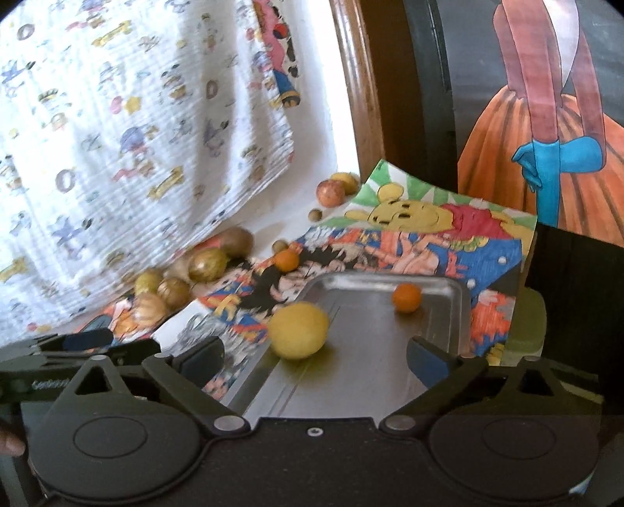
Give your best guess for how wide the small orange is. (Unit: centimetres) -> 3.4
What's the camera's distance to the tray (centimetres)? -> 25.0
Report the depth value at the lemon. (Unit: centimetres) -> 27.1
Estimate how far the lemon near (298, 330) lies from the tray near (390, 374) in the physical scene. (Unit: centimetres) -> 9.5
